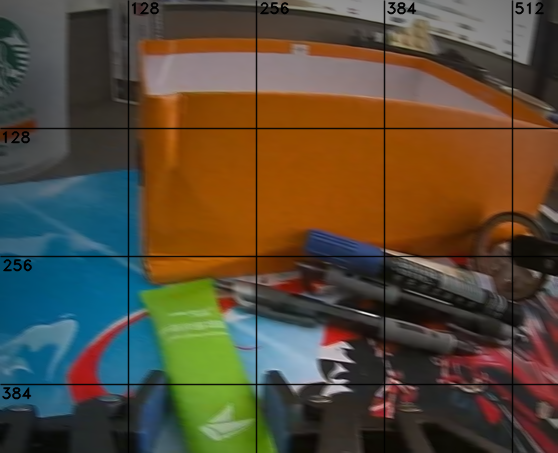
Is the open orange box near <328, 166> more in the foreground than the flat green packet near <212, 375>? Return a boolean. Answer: False
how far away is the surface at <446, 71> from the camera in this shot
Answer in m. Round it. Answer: 0.37 metres
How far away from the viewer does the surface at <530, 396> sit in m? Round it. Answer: 0.17 metres
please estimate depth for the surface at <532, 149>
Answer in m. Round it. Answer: 0.24 metres
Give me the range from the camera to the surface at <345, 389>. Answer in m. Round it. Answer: 0.17 metres
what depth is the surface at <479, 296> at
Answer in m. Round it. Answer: 0.21 metres
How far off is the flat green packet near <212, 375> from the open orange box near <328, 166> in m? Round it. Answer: 0.11 metres
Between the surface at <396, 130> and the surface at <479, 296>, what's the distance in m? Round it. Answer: 0.10 metres
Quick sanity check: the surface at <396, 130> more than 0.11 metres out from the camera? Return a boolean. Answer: True
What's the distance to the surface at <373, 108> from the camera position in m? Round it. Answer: 0.19 metres
